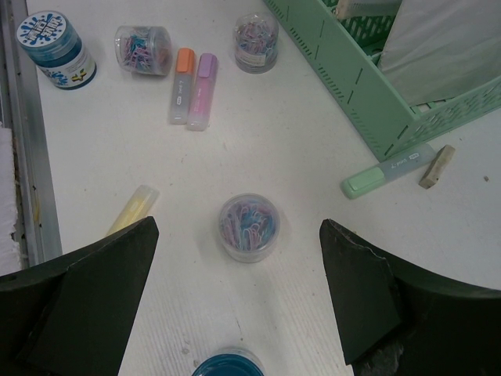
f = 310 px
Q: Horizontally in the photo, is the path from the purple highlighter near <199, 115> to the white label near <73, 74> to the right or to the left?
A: left
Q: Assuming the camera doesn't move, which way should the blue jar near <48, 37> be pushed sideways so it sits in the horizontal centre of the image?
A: right
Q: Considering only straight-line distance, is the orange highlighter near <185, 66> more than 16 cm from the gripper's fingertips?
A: yep
